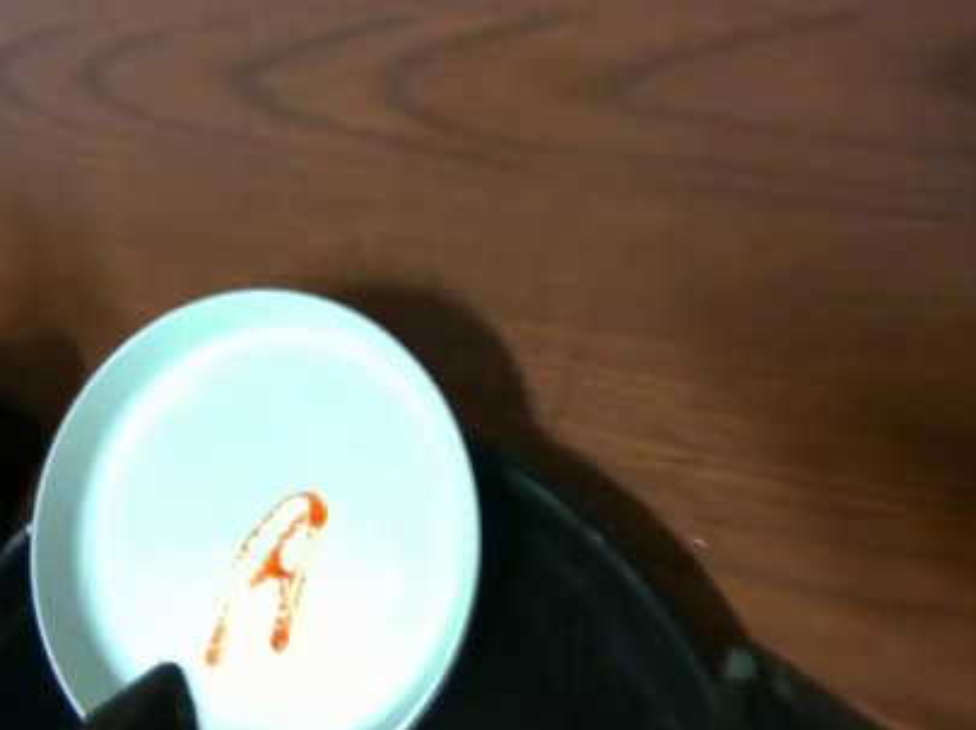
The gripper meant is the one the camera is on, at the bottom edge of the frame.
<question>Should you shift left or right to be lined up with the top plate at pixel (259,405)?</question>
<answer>Easy: left.</answer>
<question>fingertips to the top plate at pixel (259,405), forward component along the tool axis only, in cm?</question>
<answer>20.6 centimetres ahead.</answer>
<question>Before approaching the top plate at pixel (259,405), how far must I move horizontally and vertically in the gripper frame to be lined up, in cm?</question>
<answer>The gripper should go 7.0 centimetres left and 4.6 centimetres down.</answer>
